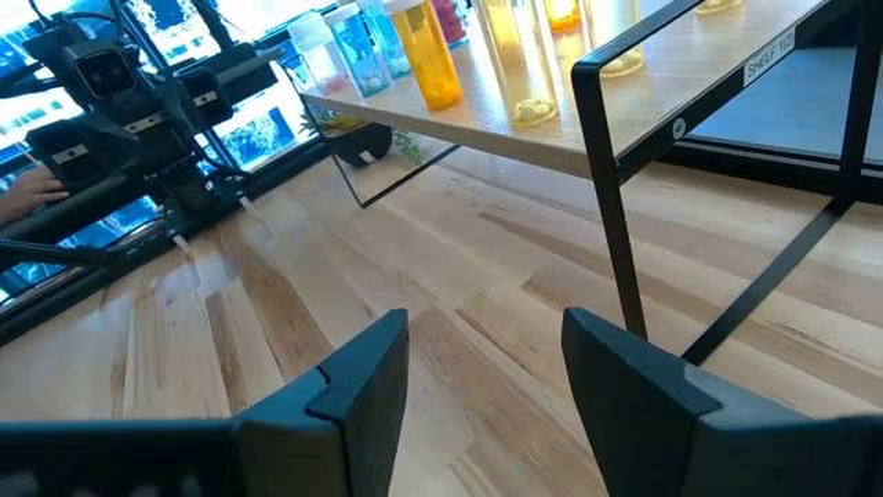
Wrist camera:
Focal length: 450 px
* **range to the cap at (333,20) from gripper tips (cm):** 28.8
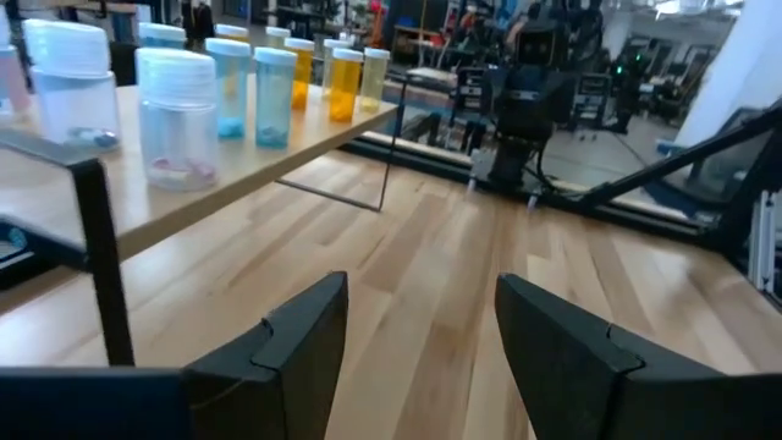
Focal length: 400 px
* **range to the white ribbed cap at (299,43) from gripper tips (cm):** 31.4
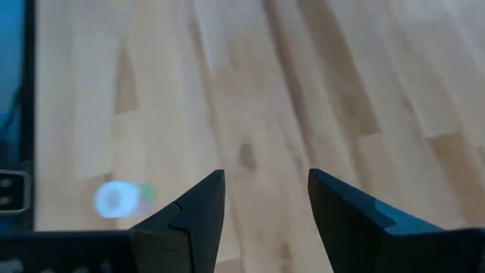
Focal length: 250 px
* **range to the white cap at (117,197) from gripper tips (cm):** 17.1
